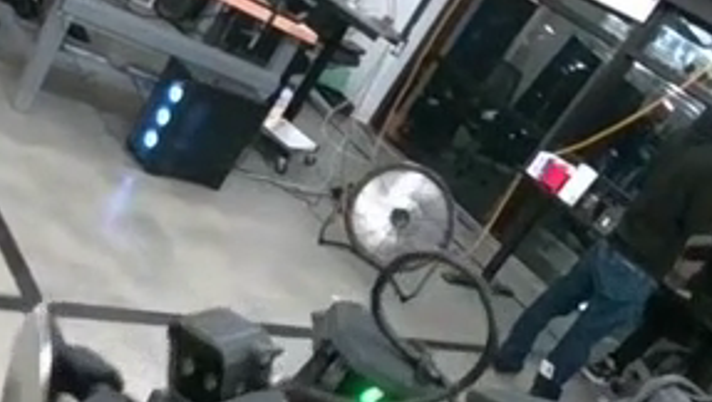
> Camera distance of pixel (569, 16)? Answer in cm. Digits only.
493
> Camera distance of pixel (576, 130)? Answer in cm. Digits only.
477
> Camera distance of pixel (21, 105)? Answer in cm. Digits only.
345
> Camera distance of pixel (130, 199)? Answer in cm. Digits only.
335
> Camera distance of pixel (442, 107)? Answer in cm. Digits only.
528
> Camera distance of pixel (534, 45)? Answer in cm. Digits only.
502
